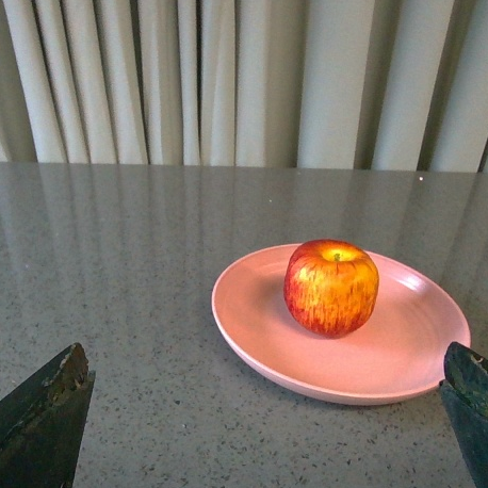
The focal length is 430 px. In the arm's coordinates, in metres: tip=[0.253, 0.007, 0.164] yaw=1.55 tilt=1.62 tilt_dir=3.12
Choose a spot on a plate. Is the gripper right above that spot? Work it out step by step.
Plate: at (391, 367)
Going straight down, the gripper lands: below the picture
Error right in the picture ≈ 0.121 m
Error up in the picture ≈ 0.158 m
Picture right, in the arm's axes = (cos(yaw), sin(yaw)) = (cos(1.55), sin(1.55)) = (0.021, 1.000)
Picture up, in the arm's axes = (-sin(yaw), cos(yaw)) = (-1.000, 0.021)
Move = error right * picture right + error up * picture up = 0.121 * (0.021, 1.000) + 0.158 * (-1.000, 0.021) = (-0.155, 0.124) m
Goal = tip + move = (0.253, 0.007) + (-0.155, 0.124) = (0.098, 0.131) m
Distance to move = sqrt((-0.155)^2 + 0.124^2) = 0.198 m
Lined up (within 0.02 m)? 0.198 >= 0.02, so no
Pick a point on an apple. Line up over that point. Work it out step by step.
Apple: at (331, 288)
Going straight down, the gripper lands: below the picture
Error right in the picture ≈ 0.073 m
Error up in the picture ≈ 0.177 m
Picture right, in the arm's axes = (cos(yaw), sin(yaw)) = (cos(1.55), sin(1.55)) = (0.021, 1.000)
Picture up, in the arm's axes = (-sin(yaw), cos(yaw)) = (-1.000, 0.021)
Move = error right * picture right + error up * picture up = 0.073 * (0.021, 1.000) + 0.177 * (-1.000, 0.021) = (-0.175, 0.077) m
Goal = tip + move = (0.253, 0.007) + (-0.175, 0.077) = (0.078, 0.084) m
Distance to move = sqrt((-0.175)^2 + 0.077^2) = 0.191 m
Lined up to begin with (within 0.02 m)? 0.191 >= 0.02, so no
